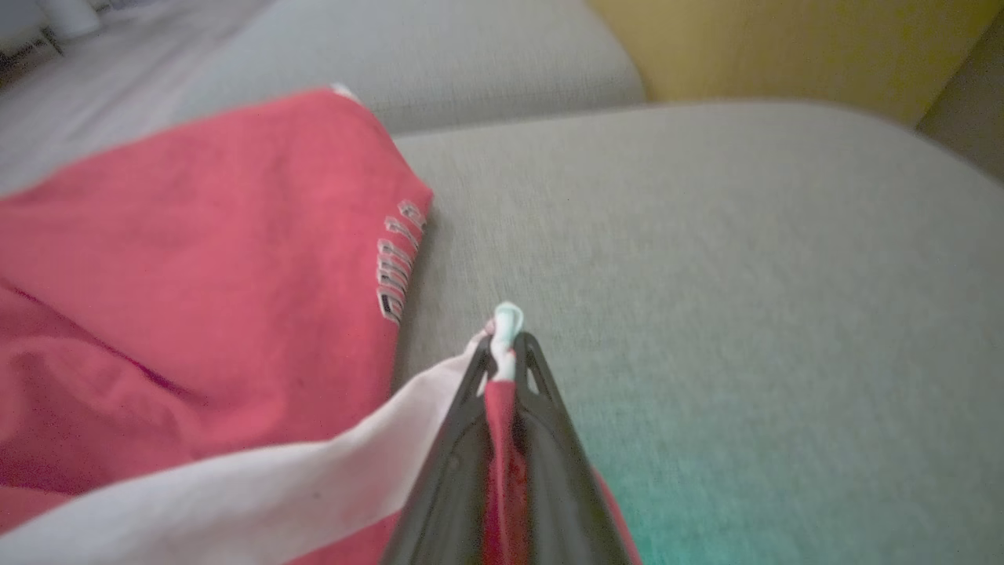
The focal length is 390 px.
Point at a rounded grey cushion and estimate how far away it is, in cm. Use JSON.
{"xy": [444, 63], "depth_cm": 40.6}
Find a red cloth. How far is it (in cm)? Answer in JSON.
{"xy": [200, 304], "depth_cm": 11.1}
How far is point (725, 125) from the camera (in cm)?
26.2
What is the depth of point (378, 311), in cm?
12.7
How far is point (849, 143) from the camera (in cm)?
24.6
